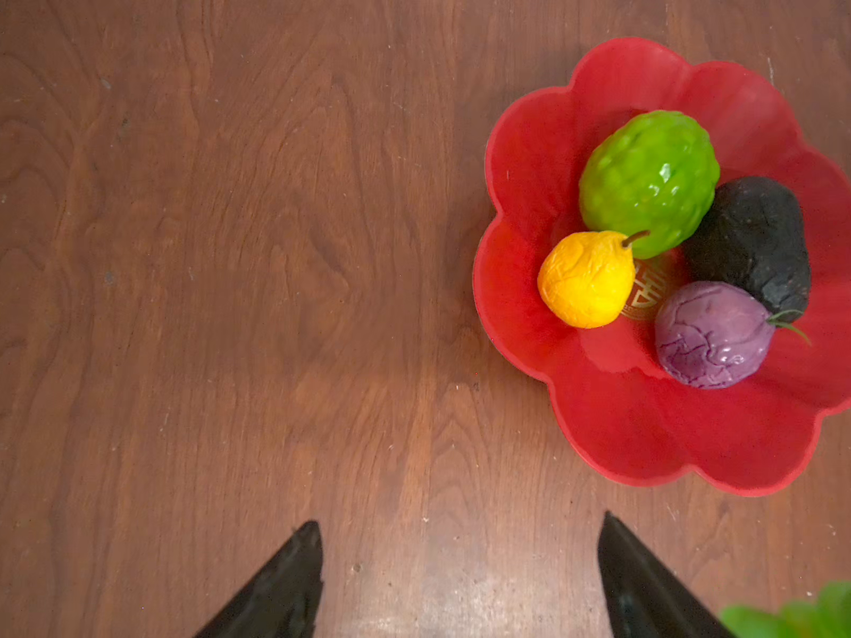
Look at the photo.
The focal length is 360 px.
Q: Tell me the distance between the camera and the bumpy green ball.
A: 19.4 cm
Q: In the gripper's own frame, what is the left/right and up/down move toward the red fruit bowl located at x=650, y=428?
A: right: 11.0 cm and down: 5.5 cm
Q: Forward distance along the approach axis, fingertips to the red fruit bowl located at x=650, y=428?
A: 9.8 cm
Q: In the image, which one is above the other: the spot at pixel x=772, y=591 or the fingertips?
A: the fingertips
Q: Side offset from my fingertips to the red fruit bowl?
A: right: 11.0 cm
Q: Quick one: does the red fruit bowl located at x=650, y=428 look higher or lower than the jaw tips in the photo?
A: higher
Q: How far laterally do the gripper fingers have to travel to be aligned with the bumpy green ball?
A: right: 10.4 cm
